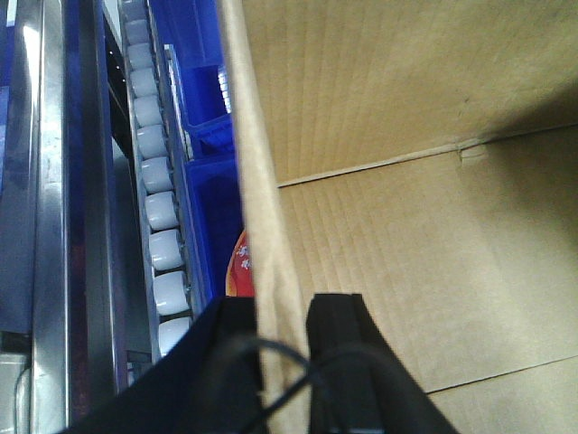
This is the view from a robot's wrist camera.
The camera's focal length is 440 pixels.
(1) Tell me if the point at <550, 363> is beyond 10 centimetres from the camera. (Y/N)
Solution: Y
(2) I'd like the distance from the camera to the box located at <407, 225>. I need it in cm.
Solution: Roughly 31.2 centimetres
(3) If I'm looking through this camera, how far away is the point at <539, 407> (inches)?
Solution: Roughly 10.9 inches
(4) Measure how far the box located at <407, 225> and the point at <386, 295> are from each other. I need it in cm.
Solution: Roughly 5.2 centimetres
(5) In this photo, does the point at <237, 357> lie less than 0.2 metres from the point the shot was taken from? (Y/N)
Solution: Y
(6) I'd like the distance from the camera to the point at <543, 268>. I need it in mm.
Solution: Roughly 306 millimetres
